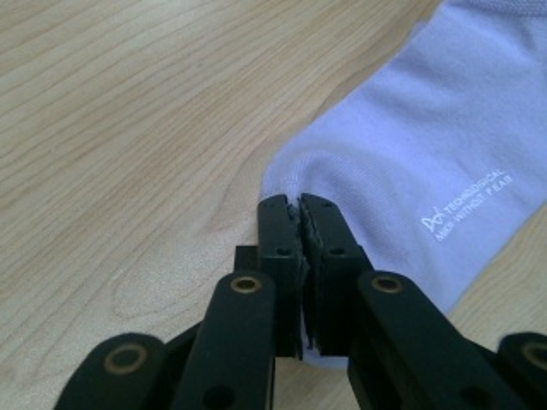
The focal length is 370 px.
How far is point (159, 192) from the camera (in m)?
0.140
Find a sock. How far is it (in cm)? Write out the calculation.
Position in the image: (445, 149)
Endpoints: (395, 59), (546, 199)
Span in the image = √((546 − 395)² + (199 − 59)²) = 206 px
Real span ≈ 8.3 cm
Distance = focal length × real span / span in the image = 370 × 8.3 / 206 = 14.9 cm
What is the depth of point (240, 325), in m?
0.061
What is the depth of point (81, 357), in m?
0.117
